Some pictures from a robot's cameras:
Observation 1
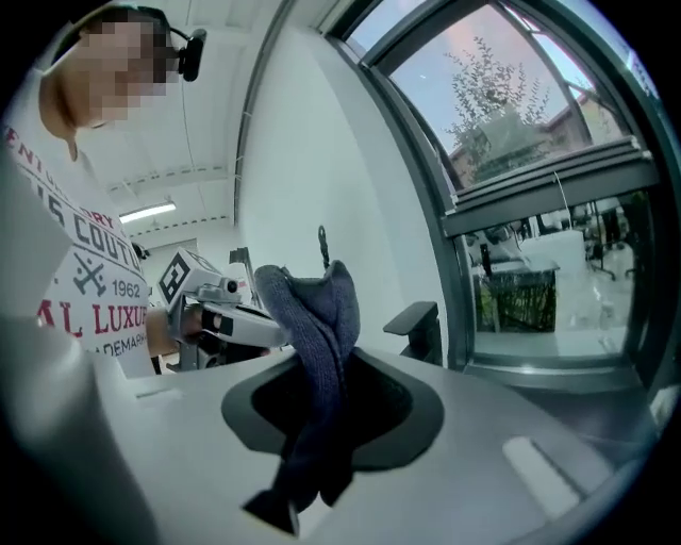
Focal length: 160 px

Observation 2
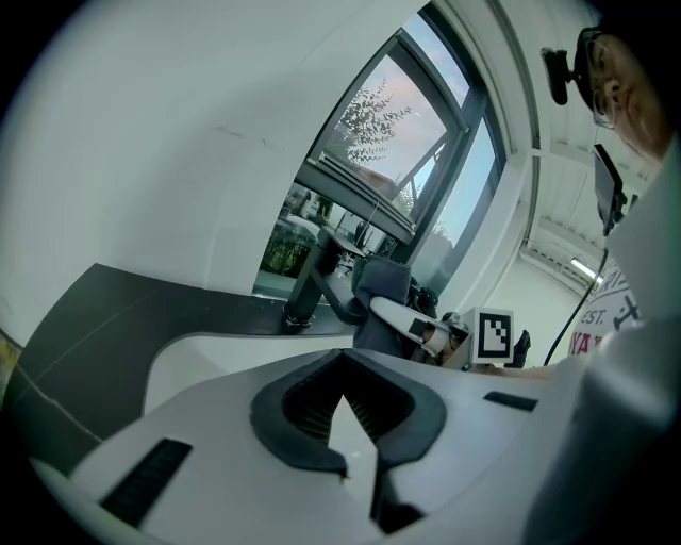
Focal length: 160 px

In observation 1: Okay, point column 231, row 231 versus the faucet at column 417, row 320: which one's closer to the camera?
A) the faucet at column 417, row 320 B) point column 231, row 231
A)

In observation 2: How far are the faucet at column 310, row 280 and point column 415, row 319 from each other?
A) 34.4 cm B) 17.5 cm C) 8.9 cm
B)

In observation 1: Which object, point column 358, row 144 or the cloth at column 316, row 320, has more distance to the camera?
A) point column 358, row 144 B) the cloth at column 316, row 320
A)

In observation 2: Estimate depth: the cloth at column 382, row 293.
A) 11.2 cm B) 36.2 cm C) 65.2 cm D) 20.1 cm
D)

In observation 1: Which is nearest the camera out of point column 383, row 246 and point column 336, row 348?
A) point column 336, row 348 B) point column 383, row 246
A)

